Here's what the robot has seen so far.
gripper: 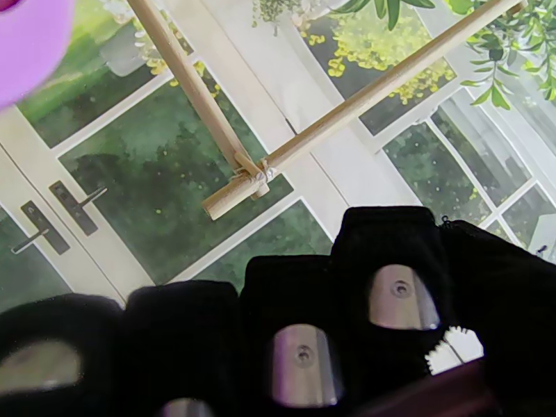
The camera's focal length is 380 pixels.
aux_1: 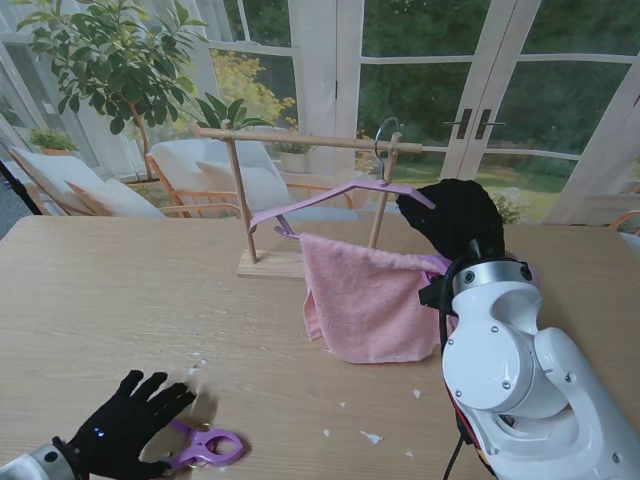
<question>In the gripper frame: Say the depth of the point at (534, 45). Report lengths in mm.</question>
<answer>Approx. 594 millimeters.</answer>
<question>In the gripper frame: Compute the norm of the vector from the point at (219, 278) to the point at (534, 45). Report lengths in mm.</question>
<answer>Approx. 604 millimeters.</answer>
